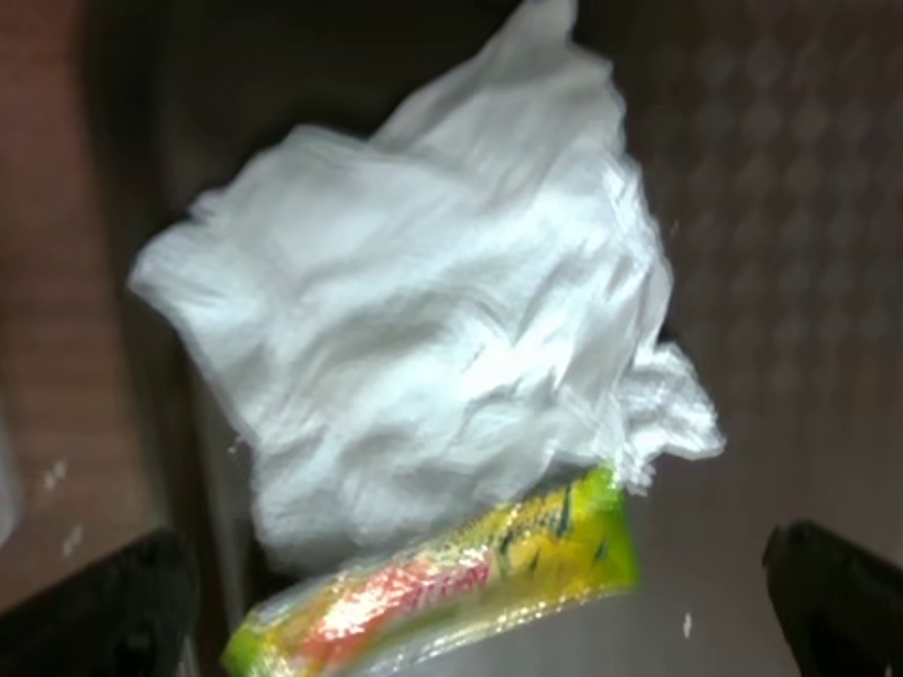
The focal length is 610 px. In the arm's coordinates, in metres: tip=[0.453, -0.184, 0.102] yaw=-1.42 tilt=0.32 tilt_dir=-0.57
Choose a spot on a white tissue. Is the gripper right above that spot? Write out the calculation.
White tissue: pixel (409, 290)
Where the gripper would land: (412, 390)
Offset right in the picture: about -0.001 m
Offset up in the picture: about 0.029 m
Picture right, in the arm's axes = (cos(yaw), sin(yaw)) = (cos(-1.42), sin(-1.42)) = (0.150, -0.989)
Picture up, in the arm's axes = (-sin(yaw), cos(yaw)) = (0.989, 0.150)
Move = offset right * picture right + offset up * picture up = -0.001 * (0.150, -0.989) + 0.029 * (0.989, 0.150) = (0.029, 0.005) m
Goal = tip + move = (0.453, -0.184) + (0.029, 0.005) = (0.482, -0.179) m
Distance to move = sqrt(0.029^2 + 0.005^2) = 0.029 m
Lined up (within 0.02 m)? 0.029 >= 0.02, so no
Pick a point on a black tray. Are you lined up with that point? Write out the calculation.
Black tray: pixel (847, 123)
Where the gripper would land: (412, 390)
Offset right in the picture: about 0.147 m
Offset up in the picture: about 0.082 m
Picture right, in the arm's axes = (cos(yaw), sin(yaw)) = (cos(-1.42), sin(-1.42)) = (0.150, -0.989)
Picture up, in the arm's axes = (-sin(yaw), cos(yaw)) = (0.989, 0.150)
Move = offset right * picture right + offset up * picture up = 0.147 * (0.150, -0.989) + 0.082 * (0.989, 0.150) = (0.103, -0.133) m
Goal = tip + move = (0.453, -0.184) + (0.103, -0.133) = (0.556, -0.317) m
Distance to move = sqrt(0.103^2 + (-0.133)^2) = 0.168 m
Lined up (within 0.02 m)? 0.168 >= 0.02, so no
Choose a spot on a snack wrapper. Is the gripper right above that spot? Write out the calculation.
Snack wrapper: pixel (538, 557)
Where the gripper would land: (412, 390)
Offset right in the picture: about 0.040 m
Offset up in the picture: about -0.059 m
Picture right, in the arm's axes = (cos(yaw), sin(yaw)) = (cos(-1.42), sin(-1.42)) = (0.150, -0.989)
Picture up, in the arm's axes = (-sin(yaw), cos(yaw)) = (0.989, 0.150)
Move = offset right * picture right + offset up * picture up = 0.040 * (0.150, -0.989) + (-0.059) * (0.989, 0.150) = (-0.052, -0.048) m
Goal = tip + move = (0.453, -0.184) + (-0.052, -0.048) = (0.401, -0.232) m
Distance to move = sqrt((-0.052)^2 + (-0.048)^2) = 0.071 m
Lined up (within 0.02 m)? 0.071 >= 0.02, so no
